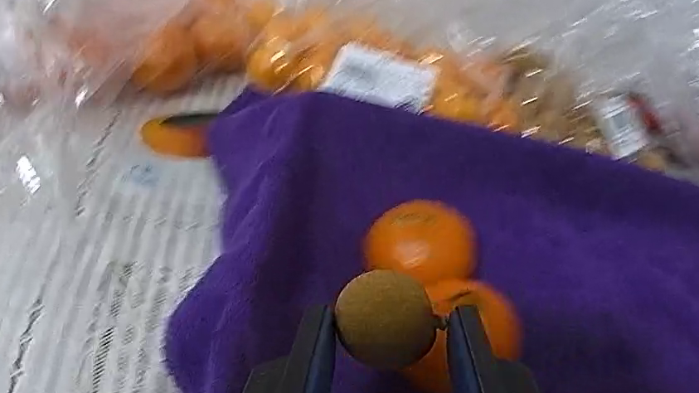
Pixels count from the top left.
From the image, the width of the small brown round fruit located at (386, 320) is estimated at 2.3 cm.
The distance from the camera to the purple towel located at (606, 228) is 26.2 cm.
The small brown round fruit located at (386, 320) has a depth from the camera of 11.7 cm.
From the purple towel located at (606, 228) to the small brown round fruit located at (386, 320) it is 18.9 cm.
